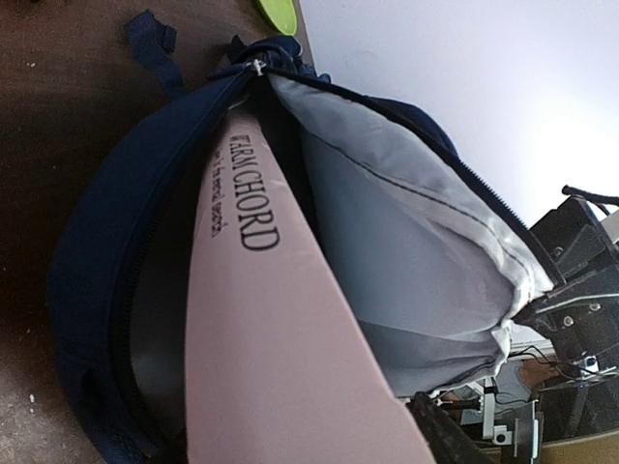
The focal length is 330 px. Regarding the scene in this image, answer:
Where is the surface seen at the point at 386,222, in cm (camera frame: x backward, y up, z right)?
(-15.9, 1.0, 3.4)

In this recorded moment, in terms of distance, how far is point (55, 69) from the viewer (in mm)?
145

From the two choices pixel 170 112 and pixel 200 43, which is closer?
pixel 170 112

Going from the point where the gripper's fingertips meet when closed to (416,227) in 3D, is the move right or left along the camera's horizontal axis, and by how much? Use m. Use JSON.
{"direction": "right", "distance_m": 0.045}

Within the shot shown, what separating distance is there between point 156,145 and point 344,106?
9.4 centimetres

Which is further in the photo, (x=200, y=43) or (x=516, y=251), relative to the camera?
(x=200, y=43)

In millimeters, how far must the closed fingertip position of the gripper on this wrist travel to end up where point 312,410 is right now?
50

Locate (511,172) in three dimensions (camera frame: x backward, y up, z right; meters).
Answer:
(-0.610, 0.151, 0.419)

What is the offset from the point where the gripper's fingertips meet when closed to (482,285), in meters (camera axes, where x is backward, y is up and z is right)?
(-0.040, 0.033, 0.073)

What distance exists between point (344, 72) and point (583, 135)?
56.5 cm

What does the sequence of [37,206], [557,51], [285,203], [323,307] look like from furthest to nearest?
1. [557,51]
2. [37,206]
3. [285,203]
4. [323,307]

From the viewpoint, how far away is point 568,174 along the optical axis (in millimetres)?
562

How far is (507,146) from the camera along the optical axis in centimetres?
59.9

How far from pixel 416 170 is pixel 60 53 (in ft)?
0.782

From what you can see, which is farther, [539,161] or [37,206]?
[539,161]

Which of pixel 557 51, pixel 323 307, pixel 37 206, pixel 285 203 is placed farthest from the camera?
pixel 557 51

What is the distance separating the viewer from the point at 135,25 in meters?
0.184

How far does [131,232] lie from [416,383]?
18.9 cm

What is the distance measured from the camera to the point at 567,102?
1.704ft

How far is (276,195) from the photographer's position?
10.4 cm

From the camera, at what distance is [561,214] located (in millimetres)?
172

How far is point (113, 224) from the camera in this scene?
0.342 feet

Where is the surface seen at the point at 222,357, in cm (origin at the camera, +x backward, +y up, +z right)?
(-6.2, -2.3, -1.9)

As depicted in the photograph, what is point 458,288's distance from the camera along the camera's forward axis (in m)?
0.145

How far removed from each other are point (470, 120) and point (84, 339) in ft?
2.378

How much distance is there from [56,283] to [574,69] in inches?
34.28

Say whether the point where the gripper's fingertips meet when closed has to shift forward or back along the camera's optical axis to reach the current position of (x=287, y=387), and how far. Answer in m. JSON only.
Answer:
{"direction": "back", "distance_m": 0.039}
